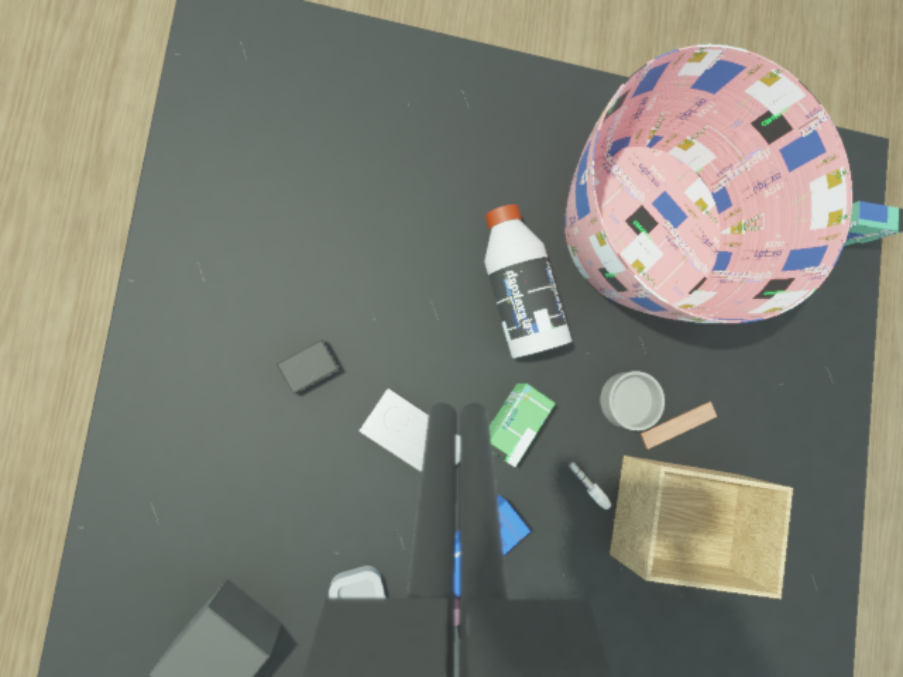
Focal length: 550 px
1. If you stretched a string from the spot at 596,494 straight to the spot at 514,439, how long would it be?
10 cm
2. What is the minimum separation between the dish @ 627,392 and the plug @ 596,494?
5 cm
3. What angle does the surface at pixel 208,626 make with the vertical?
90 deg
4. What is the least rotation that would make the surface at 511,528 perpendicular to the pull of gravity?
0 deg
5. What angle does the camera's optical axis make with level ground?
80 deg
